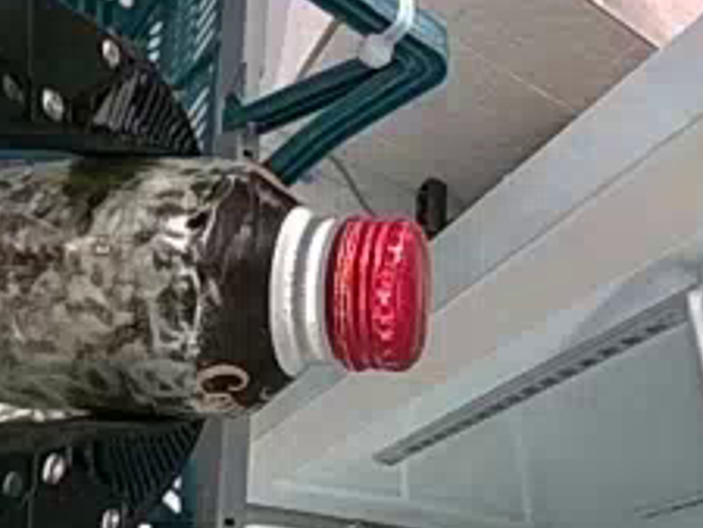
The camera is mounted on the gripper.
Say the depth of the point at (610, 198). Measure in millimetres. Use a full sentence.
The picture puts the point at (610, 198) at a depth of 233 mm.
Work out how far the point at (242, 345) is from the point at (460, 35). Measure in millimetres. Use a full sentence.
Between the point at (242, 345) and the point at (460, 35), the distance is 973 mm.
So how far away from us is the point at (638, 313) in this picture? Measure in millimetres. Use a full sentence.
The picture puts the point at (638, 313) at a depth of 294 mm.
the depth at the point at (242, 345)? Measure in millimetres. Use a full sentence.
The depth of the point at (242, 345) is 155 mm.
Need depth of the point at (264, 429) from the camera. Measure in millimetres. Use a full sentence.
The point at (264, 429) lies at roughly 448 mm from the camera.
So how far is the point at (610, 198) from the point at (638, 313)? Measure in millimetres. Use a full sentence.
As the crow flies, the point at (610, 198) to the point at (638, 313) is 85 mm.
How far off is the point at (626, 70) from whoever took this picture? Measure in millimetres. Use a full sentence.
The picture puts the point at (626, 70) at a depth of 1061 mm.
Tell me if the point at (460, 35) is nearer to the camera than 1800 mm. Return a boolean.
True
